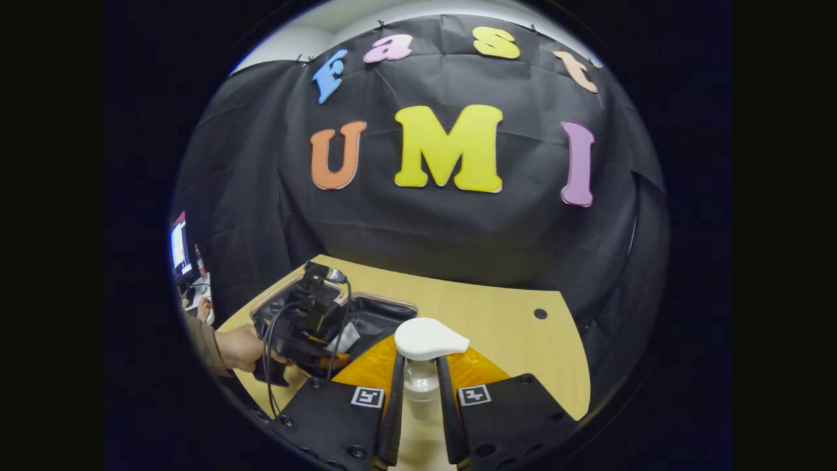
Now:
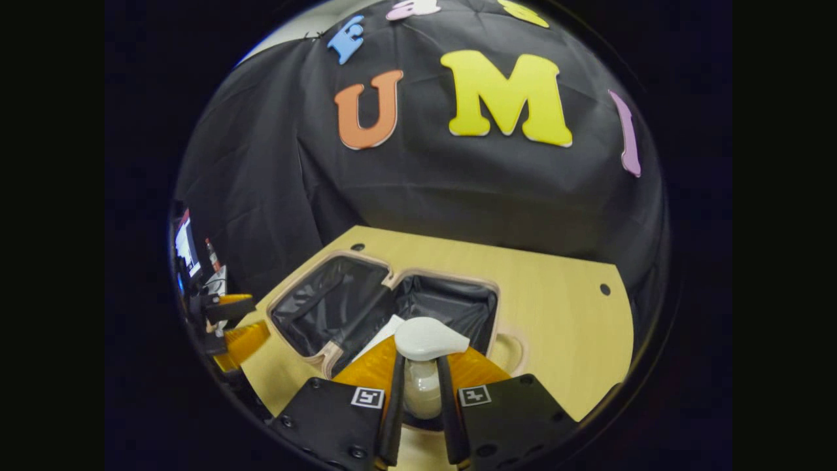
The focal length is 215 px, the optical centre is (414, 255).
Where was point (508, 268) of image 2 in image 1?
[438, 296]
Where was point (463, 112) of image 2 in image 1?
[406, 167]
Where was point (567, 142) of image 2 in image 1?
[497, 189]
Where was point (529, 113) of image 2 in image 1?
[462, 166]
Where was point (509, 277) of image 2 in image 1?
[438, 303]
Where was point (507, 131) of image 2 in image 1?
[441, 183]
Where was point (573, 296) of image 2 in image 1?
[490, 321]
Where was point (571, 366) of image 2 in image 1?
hidden
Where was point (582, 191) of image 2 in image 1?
[512, 231]
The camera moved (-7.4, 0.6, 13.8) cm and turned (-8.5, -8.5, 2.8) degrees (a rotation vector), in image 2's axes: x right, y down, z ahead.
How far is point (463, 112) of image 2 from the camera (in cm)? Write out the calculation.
Same point in image 1: (406, 167)
Lens distortion: too large to triangulate
Estimated depth ~ 44.6 cm
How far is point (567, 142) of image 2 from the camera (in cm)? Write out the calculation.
Same point in image 1: (497, 189)
Lens distortion: too large to triangulate
Estimated depth ~ 39.4 cm
